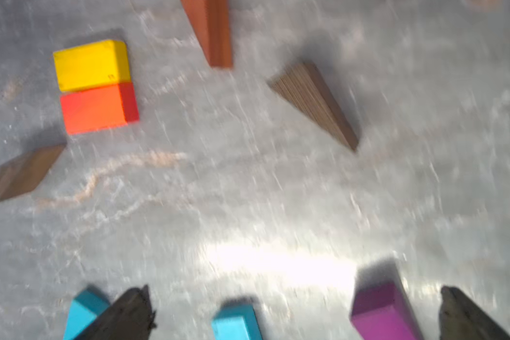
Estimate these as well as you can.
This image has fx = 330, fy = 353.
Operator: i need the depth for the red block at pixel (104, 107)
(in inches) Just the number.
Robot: 9.7
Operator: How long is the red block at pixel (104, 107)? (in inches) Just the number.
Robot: 2.4
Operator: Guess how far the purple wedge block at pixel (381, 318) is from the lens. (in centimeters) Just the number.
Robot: 19.5
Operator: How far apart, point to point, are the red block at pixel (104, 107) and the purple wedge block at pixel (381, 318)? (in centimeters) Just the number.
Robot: 23.5
